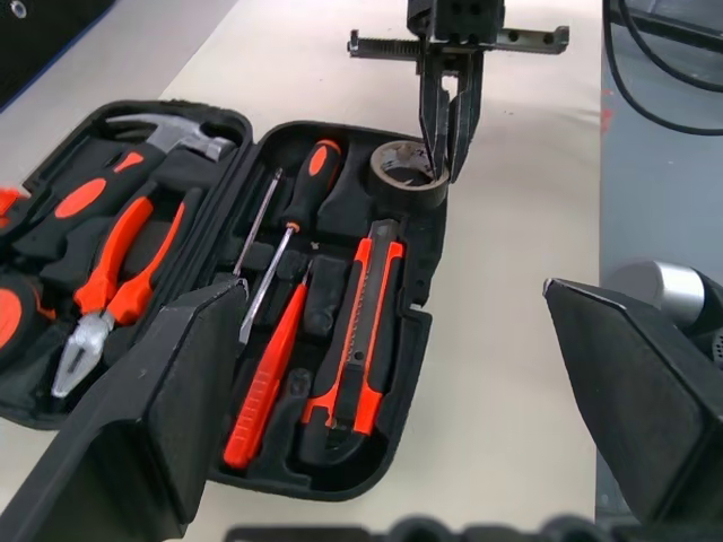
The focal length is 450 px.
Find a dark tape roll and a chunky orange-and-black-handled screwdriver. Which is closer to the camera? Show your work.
Dark tape roll: pixel (402, 185), depth ≈ 28.7 cm
Chunky orange-and-black-handled screwdriver: pixel (350, 383), depth ≈ 23.1 cm
Comparison: 23.1 < 28.7
Answer: chunky orange-and-black-handled screwdriver
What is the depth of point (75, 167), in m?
0.32
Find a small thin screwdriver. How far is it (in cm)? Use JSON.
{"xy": [279, 172], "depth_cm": 31.7}
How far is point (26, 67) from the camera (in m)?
0.41
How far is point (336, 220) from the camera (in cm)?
28.9
